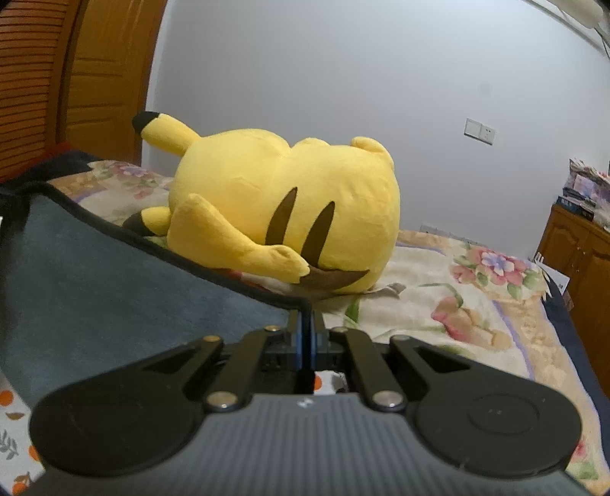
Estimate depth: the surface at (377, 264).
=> About 40.6 cm.
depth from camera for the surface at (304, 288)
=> 42.7 cm from the camera.
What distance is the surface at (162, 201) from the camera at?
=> The surface at (162, 201) sits about 66.8 cm away.
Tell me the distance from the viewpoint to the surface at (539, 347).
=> Roughly 37.6 cm from the viewpoint.
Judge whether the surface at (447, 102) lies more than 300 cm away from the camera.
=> No.
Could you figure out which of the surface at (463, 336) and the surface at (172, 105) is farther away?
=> The surface at (172, 105) is further away.
